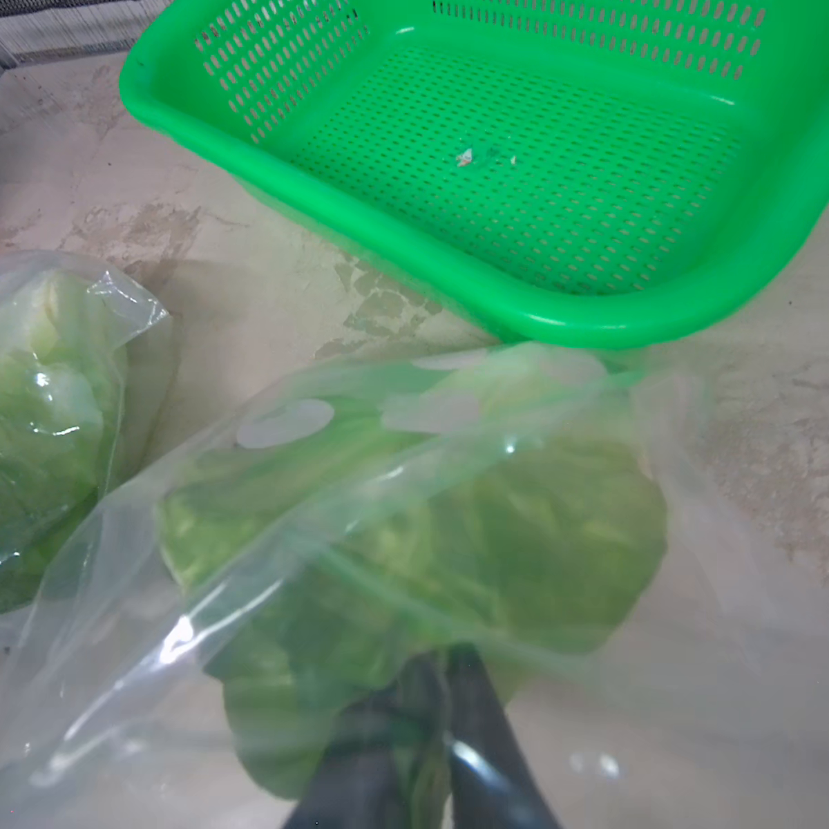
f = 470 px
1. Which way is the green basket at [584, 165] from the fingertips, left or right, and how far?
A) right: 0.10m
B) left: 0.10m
A)
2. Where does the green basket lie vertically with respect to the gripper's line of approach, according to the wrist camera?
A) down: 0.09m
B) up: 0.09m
B)
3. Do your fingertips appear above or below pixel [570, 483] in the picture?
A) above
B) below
B)
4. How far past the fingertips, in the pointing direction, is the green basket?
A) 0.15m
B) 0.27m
B)
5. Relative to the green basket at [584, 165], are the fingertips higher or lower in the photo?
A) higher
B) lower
B)
